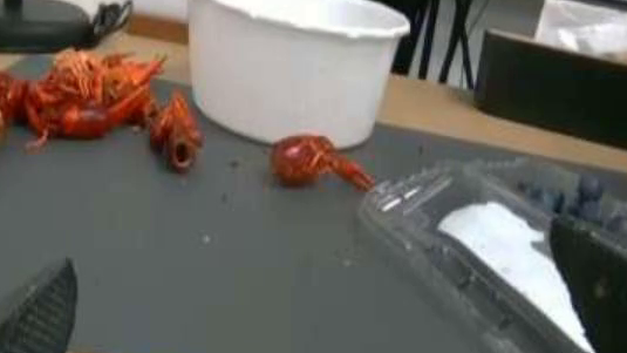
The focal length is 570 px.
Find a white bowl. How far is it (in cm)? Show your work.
Pixel: (287, 56)
Edge pixels: (188, 43), (385, 83)
Span in pixels = sqrt((385 - 188)**2 + (83 - 43)**2) = 201 px
Actual span ~ 18.3 cm
Distance = focal length * actual span / span in pixels = 570 * 18.3 / 201 = 51.9 cm
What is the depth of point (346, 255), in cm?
37.9
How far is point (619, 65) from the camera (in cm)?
67.9
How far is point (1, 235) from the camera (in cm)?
34.0
